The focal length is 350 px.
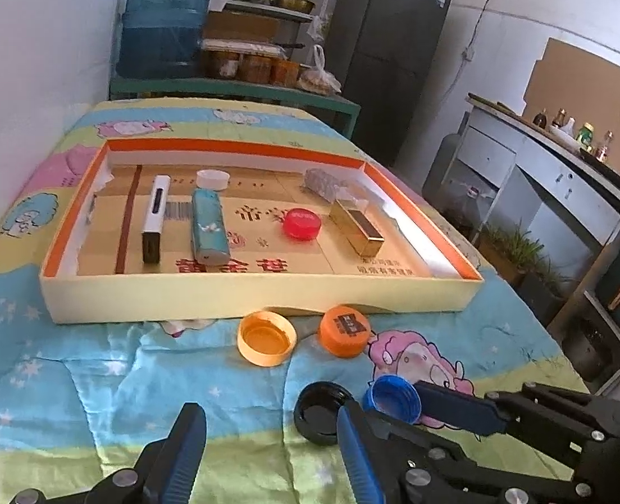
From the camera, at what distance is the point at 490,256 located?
131.1 cm

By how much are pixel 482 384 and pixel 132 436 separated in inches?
8.44

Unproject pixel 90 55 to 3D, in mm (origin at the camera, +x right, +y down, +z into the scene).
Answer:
(-417, -432, 516)

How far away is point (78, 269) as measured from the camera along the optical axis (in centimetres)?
18.4

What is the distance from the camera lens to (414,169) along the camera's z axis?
7.889 feet

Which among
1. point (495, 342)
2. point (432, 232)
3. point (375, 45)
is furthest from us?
point (375, 45)

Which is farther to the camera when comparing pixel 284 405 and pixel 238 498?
pixel 284 405

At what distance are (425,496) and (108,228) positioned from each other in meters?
0.248

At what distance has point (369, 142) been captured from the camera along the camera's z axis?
2.273m

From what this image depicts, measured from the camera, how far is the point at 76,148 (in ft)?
1.161

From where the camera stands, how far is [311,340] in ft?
0.638

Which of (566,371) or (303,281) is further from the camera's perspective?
(566,371)

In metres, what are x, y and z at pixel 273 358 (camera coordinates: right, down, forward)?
(-0.018, 0.053, 0.166)

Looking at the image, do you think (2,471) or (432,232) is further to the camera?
(432,232)

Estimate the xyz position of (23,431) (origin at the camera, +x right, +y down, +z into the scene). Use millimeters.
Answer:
(-125, 72, 95)

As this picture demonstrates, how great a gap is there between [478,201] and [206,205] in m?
1.563

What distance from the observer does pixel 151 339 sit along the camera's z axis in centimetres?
16.1

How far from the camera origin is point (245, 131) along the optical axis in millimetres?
528

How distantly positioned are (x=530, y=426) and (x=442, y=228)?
308 millimetres

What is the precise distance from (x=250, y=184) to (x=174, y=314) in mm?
197

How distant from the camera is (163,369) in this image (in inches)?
5.83

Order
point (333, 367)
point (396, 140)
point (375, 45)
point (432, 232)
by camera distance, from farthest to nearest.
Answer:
point (396, 140) > point (375, 45) > point (432, 232) > point (333, 367)

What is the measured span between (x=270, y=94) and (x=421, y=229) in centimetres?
87.7
